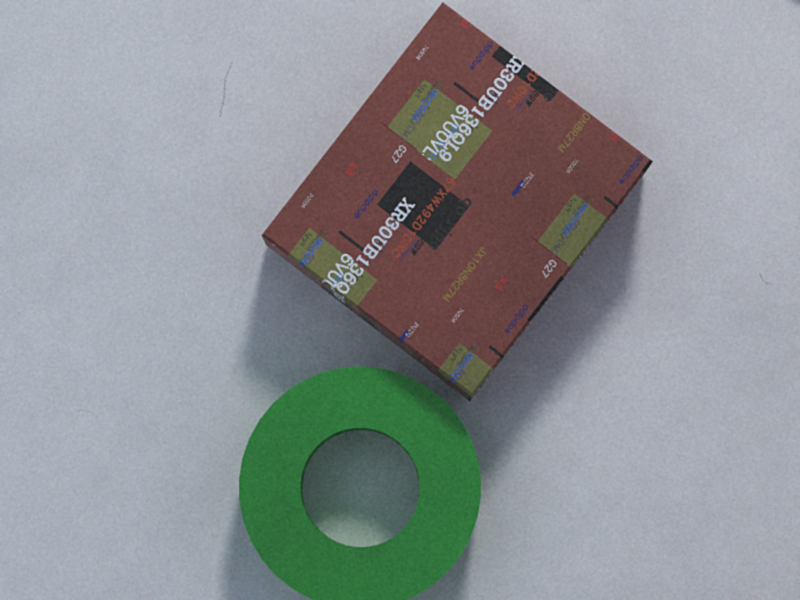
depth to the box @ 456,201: 73.6 centimeters.
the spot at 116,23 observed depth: 76.9 centimeters.
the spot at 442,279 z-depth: 73.5 centimeters.
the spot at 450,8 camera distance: 74.1 centimeters.
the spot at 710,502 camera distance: 75.7 centimeters.
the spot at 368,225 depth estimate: 73.6 centimeters.
